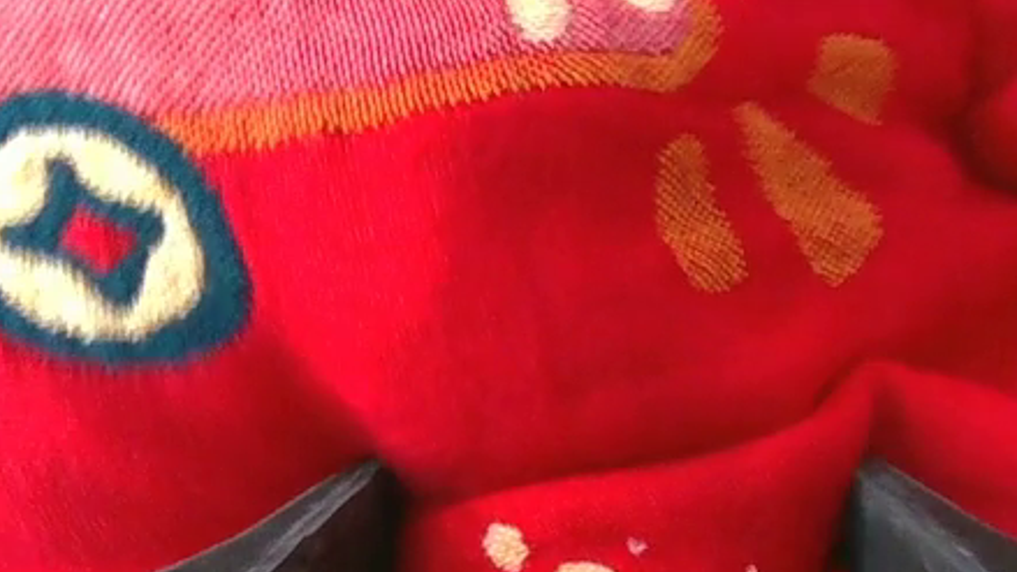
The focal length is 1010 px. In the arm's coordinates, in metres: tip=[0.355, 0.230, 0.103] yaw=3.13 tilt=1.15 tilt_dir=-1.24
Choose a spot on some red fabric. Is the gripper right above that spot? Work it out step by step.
Red fabric: pixel (439, 260)
Spot straight below the gripper: (615, 474)
Offset right in the image ≈ 0.012 m (measured parallel to the ground, though from here the point appears left of the landing spot)
Offset up in the image ≈ 0.021 m
Image right, in the arm's axes = (cos(yaw), sin(yaw)) = (cos(3.13), sin(3.13)) = (-1.000, 0.012)
Image up, in the arm's axes = (-sin(yaw), cos(yaw)) = (-0.012, -1.000)
Move = offset right × image right + offset up × image up = 0.012 × (-1.000, 0.012) + 0.021 × (-0.012, -1.000) = (-0.012, -0.021) m
New position = tip + move = (0.355, 0.230) + (-0.012, -0.021) = (0.343, 0.209) m
Distance to move = √((-0.012)² + (-0.021)²) = 0.024 m
Lined up (within 0.02 m)? 0.024 ≥ 0.02, so no
